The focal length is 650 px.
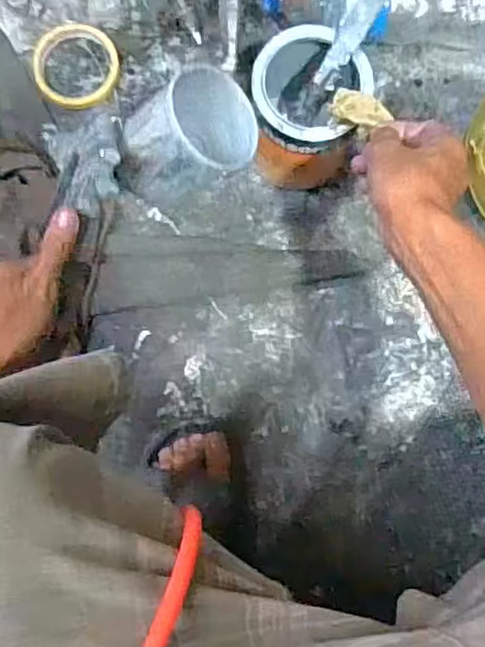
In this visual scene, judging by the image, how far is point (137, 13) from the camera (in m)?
0.738

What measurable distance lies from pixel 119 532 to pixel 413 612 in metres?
0.305

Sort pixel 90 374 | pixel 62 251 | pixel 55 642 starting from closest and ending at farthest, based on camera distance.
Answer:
pixel 55 642
pixel 90 374
pixel 62 251

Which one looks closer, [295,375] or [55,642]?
[55,642]

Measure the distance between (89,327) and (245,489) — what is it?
245 millimetres

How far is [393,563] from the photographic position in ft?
2.268

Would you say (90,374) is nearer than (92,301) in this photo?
Yes

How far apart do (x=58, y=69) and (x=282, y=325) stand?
37.8 cm

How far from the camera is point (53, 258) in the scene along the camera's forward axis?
0.458 metres

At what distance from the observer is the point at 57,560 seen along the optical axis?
0.819 ft

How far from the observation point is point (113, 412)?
0.391 metres

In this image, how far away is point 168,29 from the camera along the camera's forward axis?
2.416 ft

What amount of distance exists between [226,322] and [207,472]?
0.536 feet

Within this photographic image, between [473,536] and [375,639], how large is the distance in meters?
0.403

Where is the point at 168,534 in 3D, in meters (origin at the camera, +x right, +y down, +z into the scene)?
(-0.036, 0.102, 0.312)

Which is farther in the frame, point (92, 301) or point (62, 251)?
point (92, 301)

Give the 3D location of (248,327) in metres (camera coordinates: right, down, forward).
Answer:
(0.006, 0.004, 0.717)

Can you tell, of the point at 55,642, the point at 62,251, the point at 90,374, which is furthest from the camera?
the point at 62,251

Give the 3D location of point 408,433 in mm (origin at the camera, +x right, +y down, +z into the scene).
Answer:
(180, 120, 702)

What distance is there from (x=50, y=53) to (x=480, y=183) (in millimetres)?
490

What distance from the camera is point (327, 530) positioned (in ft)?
2.295

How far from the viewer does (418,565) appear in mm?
691

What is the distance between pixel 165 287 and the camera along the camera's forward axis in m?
0.715
